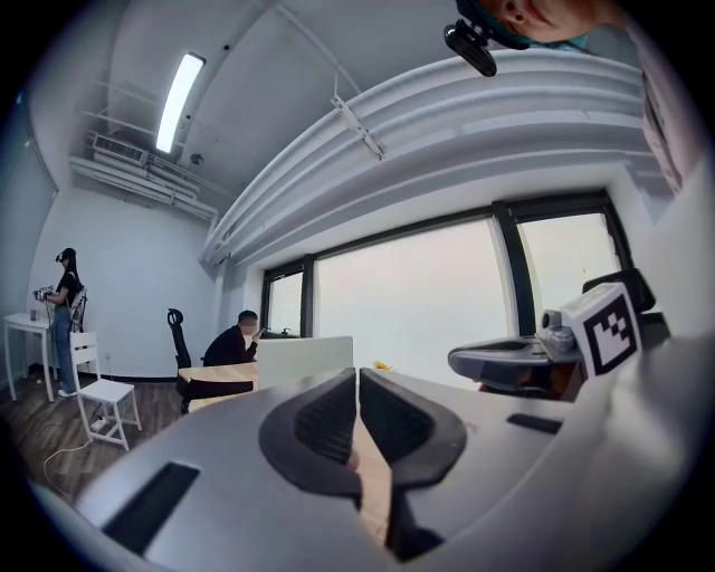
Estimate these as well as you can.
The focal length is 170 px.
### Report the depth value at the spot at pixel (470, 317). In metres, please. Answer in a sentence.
The spot at pixel (470, 317) sits about 0.91 meters away.

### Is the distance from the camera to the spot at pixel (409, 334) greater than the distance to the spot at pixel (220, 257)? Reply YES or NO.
NO

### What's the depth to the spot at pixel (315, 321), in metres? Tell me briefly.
Depth: 1.61 meters.

